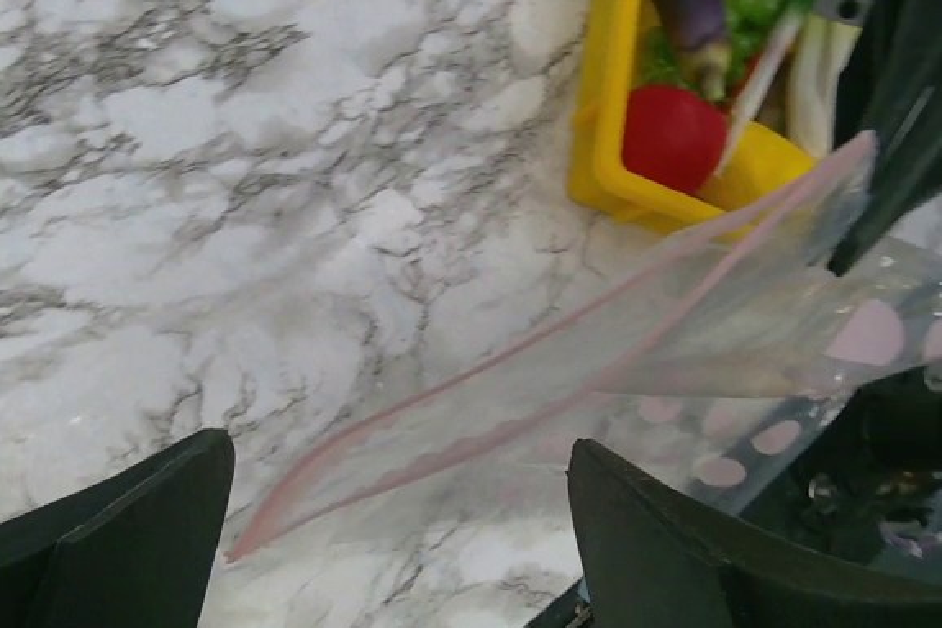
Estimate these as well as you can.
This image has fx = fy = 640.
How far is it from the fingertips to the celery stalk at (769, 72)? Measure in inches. I estimate 17.2 inches.
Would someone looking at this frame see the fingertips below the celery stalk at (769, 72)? Yes.
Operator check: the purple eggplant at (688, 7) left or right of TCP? Confirmed: right.
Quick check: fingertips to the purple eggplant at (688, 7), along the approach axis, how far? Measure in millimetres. Something like 361 millimetres.
